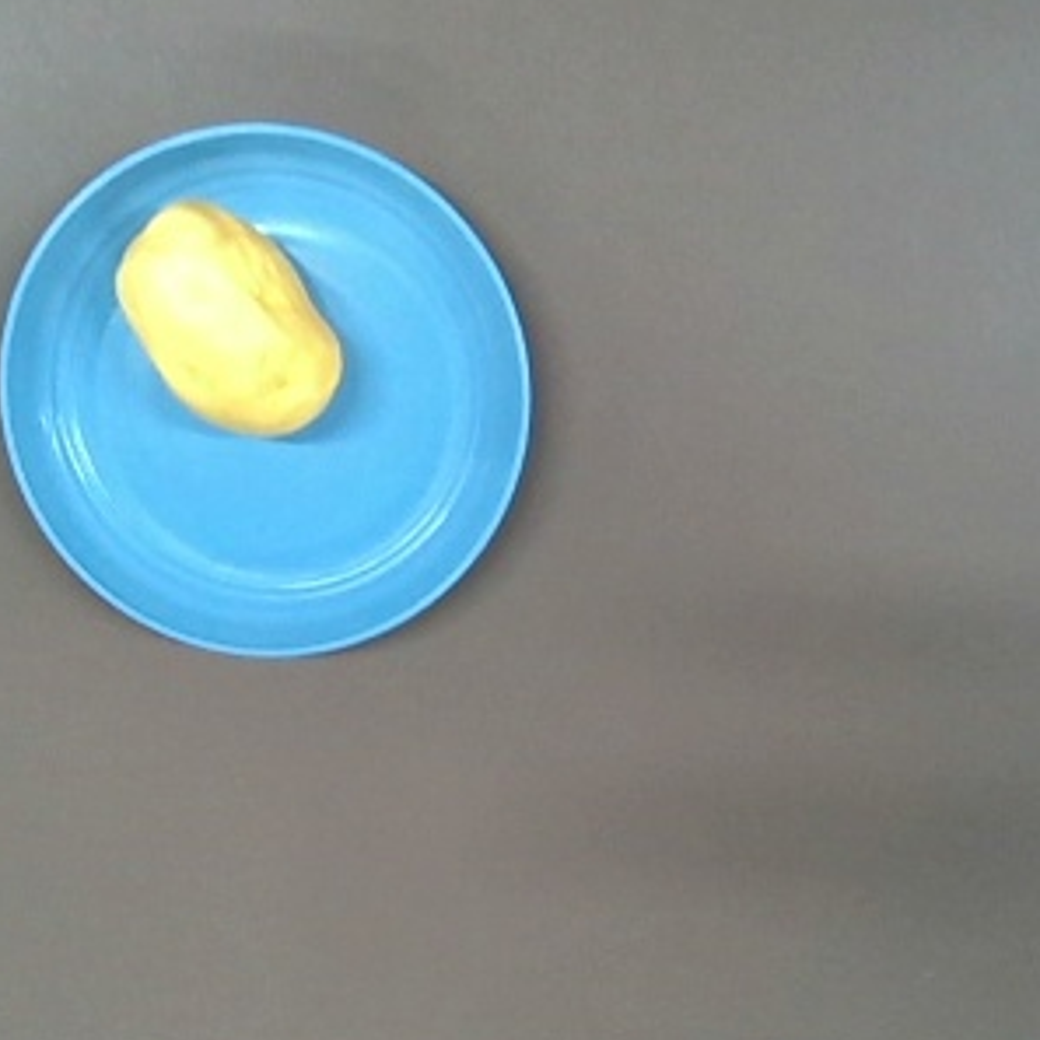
**To put the yellow potato dead centre, is aiming the camera a bit more to the left the correct fix?
A) yes
B) no**
A)

**Would the yellow potato take up more room on the table than the light-blue plate seen at [306, 544]?
A) no
B) yes**
A)

**Suppose the right arm holds the yellow potato and the left arm holds the light-blue plate seen at [306, 544], each across its width. Which arm has its fingers farther apart, left arm or right arm?
A) right arm
B) left arm**
B)

